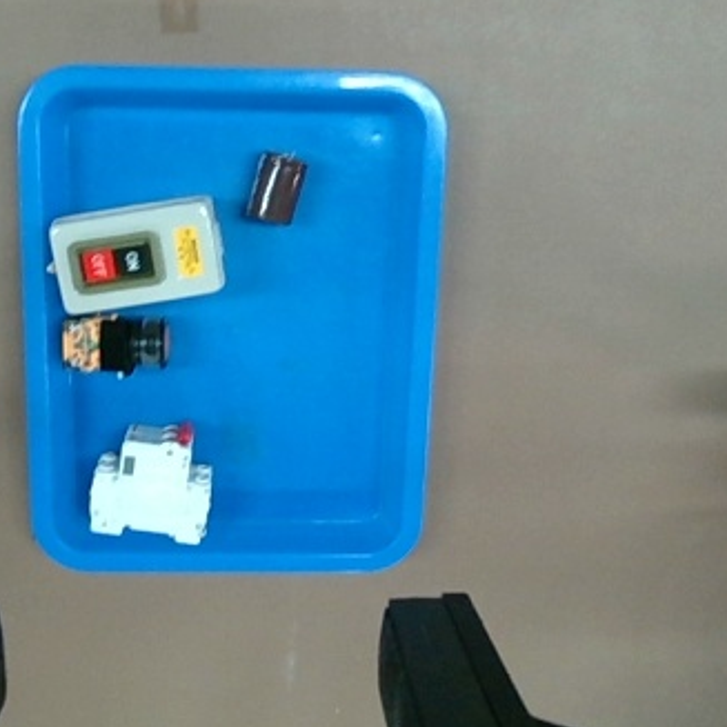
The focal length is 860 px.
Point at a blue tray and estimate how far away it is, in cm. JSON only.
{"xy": [301, 365], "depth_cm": 59.0}
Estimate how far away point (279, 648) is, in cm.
63.5
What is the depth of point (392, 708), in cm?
13.1
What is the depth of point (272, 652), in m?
0.636
